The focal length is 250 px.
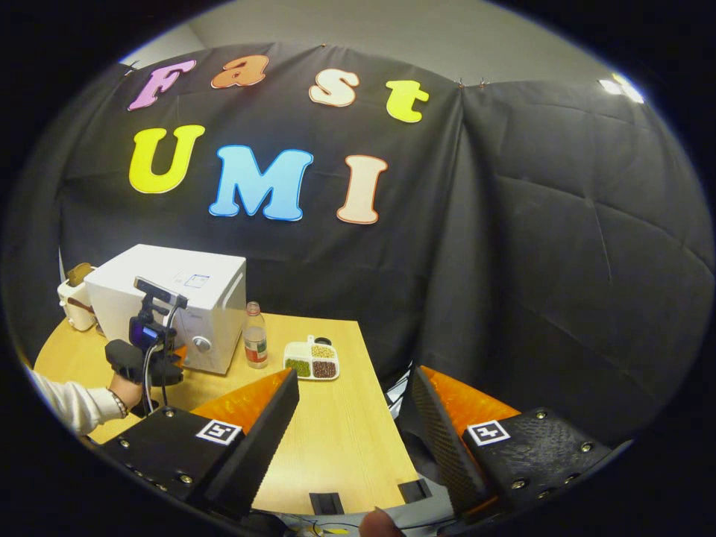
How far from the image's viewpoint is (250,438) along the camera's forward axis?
6.3 centimetres

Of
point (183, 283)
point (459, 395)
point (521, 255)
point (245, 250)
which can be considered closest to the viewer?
point (459, 395)

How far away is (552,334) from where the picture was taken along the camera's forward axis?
470 mm

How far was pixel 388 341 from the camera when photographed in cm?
102.7

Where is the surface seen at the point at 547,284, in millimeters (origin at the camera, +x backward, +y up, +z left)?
(-506, -46, -520)

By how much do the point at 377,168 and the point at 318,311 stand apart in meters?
0.664

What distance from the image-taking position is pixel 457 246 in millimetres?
815

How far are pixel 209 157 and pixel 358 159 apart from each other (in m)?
0.551

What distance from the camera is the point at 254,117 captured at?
0.646 meters

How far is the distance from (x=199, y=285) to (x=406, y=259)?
74.2 cm

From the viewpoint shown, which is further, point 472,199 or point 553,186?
point 472,199

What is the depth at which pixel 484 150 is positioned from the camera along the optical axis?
28.62 inches

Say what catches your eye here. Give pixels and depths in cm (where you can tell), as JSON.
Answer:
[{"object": "microwave", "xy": [177, 290]}, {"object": "tray", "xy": [312, 359], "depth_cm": 60.9}]

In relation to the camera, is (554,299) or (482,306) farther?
(482,306)

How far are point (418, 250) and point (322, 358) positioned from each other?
595 millimetres

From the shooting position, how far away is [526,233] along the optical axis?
1.896ft

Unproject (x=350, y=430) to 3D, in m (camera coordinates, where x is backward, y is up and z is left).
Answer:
(-0.414, -0.403, 0.016)

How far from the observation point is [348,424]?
1.418 ft
